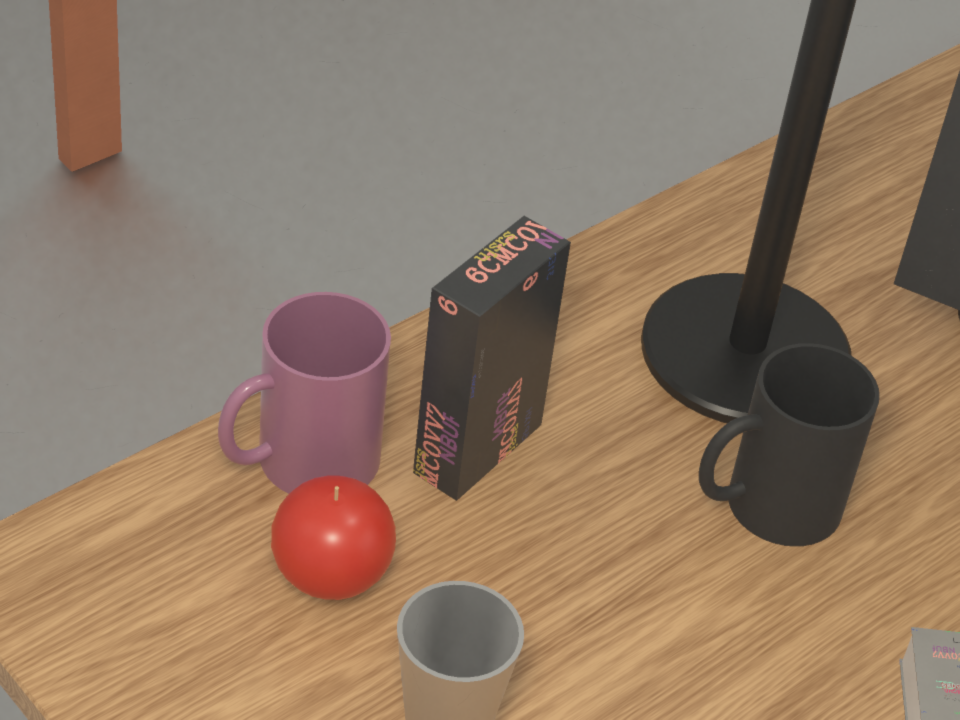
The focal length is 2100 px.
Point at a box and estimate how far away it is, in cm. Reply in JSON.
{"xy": [489, 355], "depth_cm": 131.6}
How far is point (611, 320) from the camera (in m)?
1.53
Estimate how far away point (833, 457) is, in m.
1.33
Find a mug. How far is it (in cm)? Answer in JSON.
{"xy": [315, 407], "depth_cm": 132.1}
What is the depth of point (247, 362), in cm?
264.4
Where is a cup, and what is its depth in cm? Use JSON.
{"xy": [457, 647], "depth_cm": 125.7}
